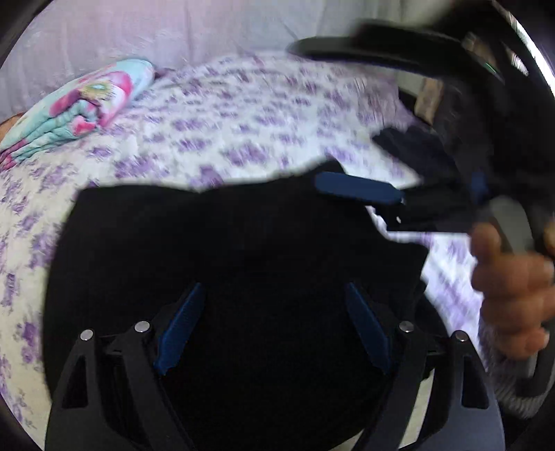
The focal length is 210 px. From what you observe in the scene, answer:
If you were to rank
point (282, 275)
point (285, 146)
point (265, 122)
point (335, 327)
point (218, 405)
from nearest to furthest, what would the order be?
1. point (218, 405)
2. point (335, 327)
3. point (282, 275)
4. point (285, 146)
5. point (265, 122)

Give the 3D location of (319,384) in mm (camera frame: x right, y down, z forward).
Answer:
(22, 78, 84)

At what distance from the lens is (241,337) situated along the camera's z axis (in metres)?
0.10

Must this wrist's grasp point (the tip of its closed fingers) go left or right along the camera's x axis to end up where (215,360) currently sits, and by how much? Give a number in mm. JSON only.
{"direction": "left", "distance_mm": 30}

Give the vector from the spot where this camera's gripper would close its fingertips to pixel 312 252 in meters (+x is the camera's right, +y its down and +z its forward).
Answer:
(0.025, -0.020, 0.004)

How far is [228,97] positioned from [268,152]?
14.26 inches

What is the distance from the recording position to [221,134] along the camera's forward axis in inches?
12.87

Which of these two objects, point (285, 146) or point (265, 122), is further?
point (265, 122)

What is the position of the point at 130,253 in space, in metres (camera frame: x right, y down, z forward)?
(-0.097, 0.016, 0.119)

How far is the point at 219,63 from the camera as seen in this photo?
52.8cm

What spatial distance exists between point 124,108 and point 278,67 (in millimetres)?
500

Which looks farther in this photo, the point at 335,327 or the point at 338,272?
the point at 338,272

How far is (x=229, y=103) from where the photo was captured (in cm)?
47.7

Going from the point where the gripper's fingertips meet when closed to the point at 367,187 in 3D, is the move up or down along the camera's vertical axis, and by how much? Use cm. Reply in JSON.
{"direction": "up", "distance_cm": 6.1}

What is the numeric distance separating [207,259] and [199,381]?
73 millimetres

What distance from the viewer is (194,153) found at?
0.28m

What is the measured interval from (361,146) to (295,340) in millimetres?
412

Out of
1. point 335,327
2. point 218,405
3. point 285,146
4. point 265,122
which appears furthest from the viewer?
point 265,122

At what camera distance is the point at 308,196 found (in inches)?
6.03

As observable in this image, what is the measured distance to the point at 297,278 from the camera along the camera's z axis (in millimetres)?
124

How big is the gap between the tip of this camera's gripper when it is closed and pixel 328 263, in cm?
3.7

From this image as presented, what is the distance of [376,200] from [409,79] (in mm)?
1073

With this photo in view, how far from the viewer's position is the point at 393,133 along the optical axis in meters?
0.38

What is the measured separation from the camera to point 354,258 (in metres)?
0.13

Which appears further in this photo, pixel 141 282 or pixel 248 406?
pixel 141 282

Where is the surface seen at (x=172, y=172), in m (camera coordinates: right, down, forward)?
(-0.126, -0.069, 0.237)

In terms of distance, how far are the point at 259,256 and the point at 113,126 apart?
1.376ft
